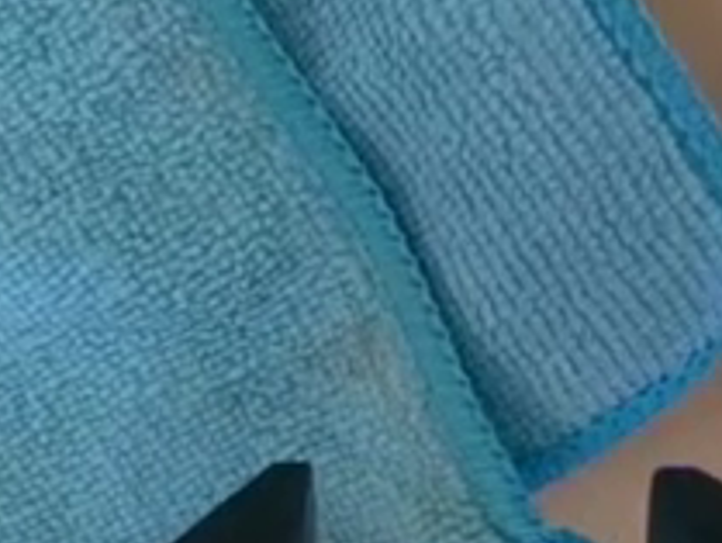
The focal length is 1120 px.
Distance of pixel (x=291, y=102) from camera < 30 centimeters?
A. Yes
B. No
A
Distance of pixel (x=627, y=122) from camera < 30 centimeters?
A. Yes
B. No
A
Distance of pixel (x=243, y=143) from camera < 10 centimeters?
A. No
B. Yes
A
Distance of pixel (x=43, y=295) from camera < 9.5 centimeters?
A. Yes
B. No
B
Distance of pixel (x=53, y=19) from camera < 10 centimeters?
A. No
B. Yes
A
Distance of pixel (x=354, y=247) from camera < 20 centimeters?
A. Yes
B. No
A
